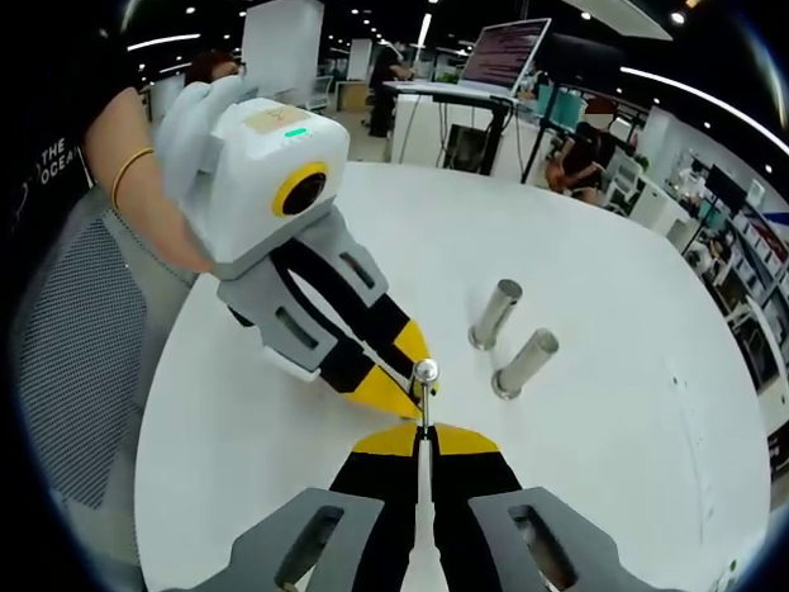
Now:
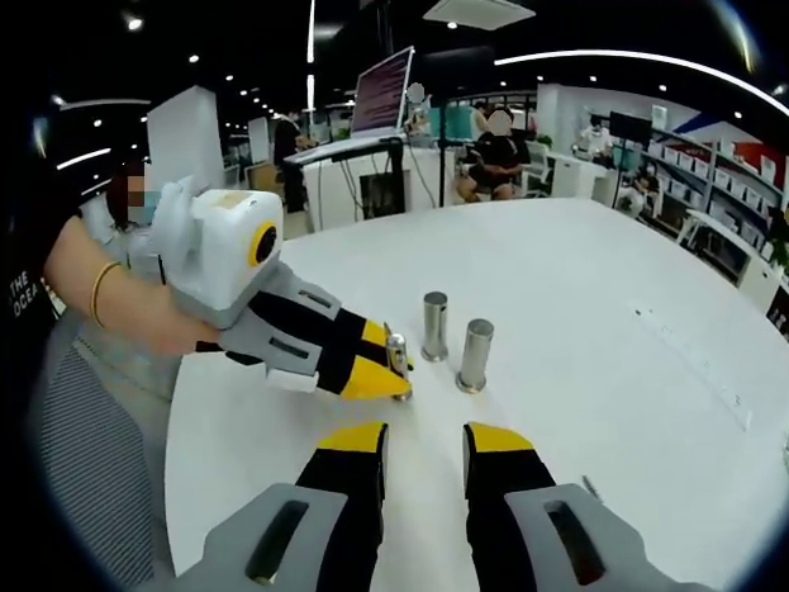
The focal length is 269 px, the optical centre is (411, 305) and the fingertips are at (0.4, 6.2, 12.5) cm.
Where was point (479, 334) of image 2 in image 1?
[542, 348]
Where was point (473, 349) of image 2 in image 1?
[527, 359]
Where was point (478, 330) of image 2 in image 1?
[543, 344]
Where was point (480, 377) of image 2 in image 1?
[517, 386]
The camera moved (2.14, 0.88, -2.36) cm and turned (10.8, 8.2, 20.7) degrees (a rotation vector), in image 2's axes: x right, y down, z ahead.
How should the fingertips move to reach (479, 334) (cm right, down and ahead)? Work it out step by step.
Match in image 1: (542, 348)
Lens distortion: too large to triangulate
Depth ~ 17.9 cm
Right of the camera = (x - centre x) * depth / focal length = (479 - 411) * 17.9 / 269 = 4.5 cm
Down from the camera = (y - centre y) * depth / focal length = (334 - 305) * 17.9 / 269 = 1.9 cm
Offset = (right, down, depth) - fingertips = (4.5, 1.9, 17.9) - (0.4, 6.2, 12.5) = (4.1, -4.3, 5.4) cm
Is that point where the fingertips would close? no
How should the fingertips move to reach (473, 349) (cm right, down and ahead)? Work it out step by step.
Match in image 1: (527, 359)
Lens distortion: too large to triangulate
Depth ~ 18.7 cm
Right of the camera = (x - centre x) * depth / focal length = (473 - 411) * 18.7 / 269 = 4.3 cm
Down from the camera = (y - centre y) * depth / focal length = (349 - 305) * 18.7 / 269 = 3.1 cm
Offset = (right, down, depth) - fingertips = (4.3, 3.1, 18.7) - (0.4, 6.2, 12.5) = (3.9, -3.1, 6.2) cm
Is that point where the fingertips would close? no
